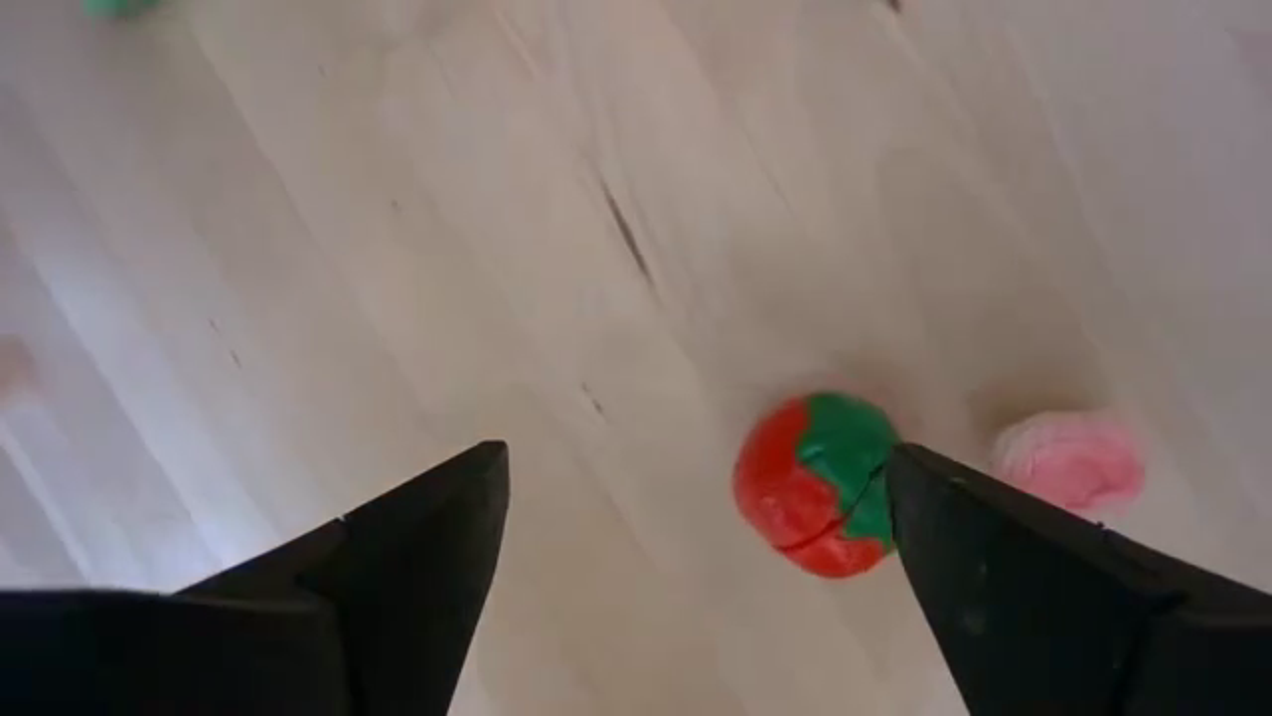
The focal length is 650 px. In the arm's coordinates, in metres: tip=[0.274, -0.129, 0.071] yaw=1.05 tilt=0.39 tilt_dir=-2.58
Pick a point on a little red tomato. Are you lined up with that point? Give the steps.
Little red tomato: pixel (813, 488)
Going straight down, the gripper lands at: (767, 396)
Gap right in the picture ≈ 0.015 m
Gap up in the picture ≈ -0.014 m
Picture right, in the arm's axes = (cos(yaw), sin(yaw)) = (cos(1.05), sin(1.05)) = (0.498, 0.867)
Picture up, in the arm's axes = (-sin(yaw), cos(yaw)) = (-0.867, 0.498)
Move = gap right · picture right + gap up · picture up = 0.015 · (0.498, 0.867) + (-0.014) · (-0.867, 0.498) = (0.020, 0.006) m
Goal = tip + move = (0.274, -0.129) + (0.020, 0.006) = (0.294, -0.123) m
Length of the move = √(0.020² + 0.006²) = 0.021 m
Lined up (within 0.02 m)? 0.021 ≥ 0.02, so no
